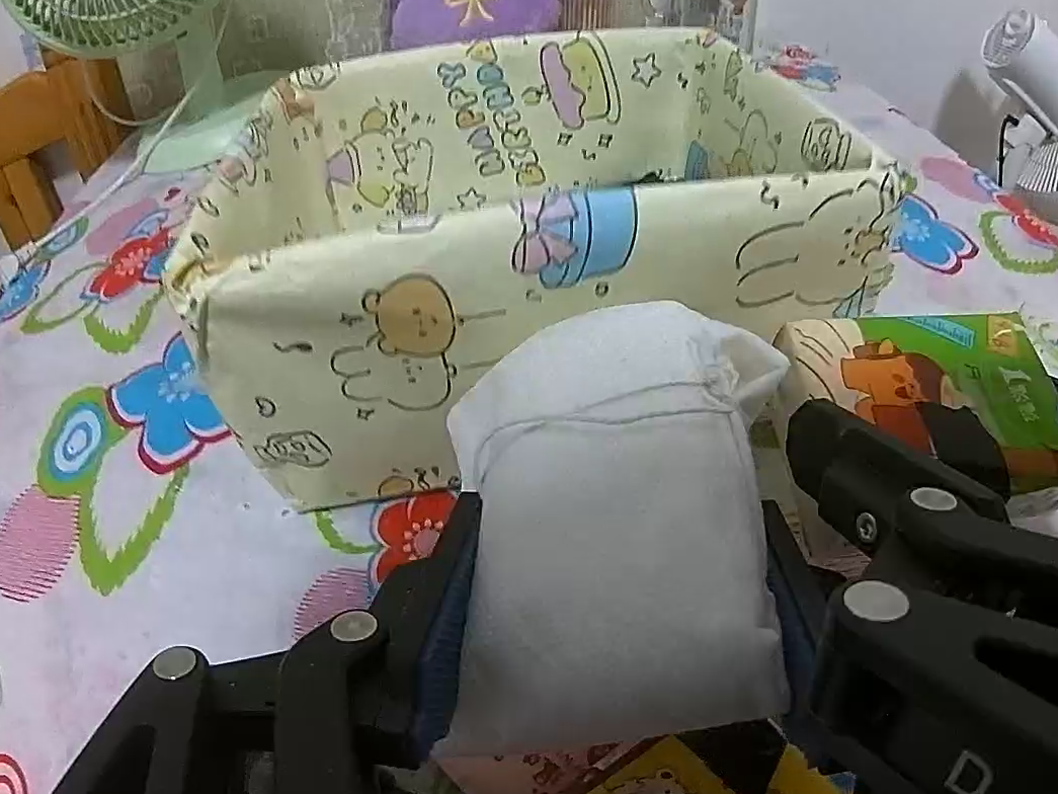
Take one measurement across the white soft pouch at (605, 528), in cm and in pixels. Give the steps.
True size ≈ 4.7 cm
Edge pixels: (481, 528), (762, 528)
Size in the image = 762 − 481 = 281 px
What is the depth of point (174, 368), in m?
0.23
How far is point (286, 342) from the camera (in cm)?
12.9
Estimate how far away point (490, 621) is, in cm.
9.0
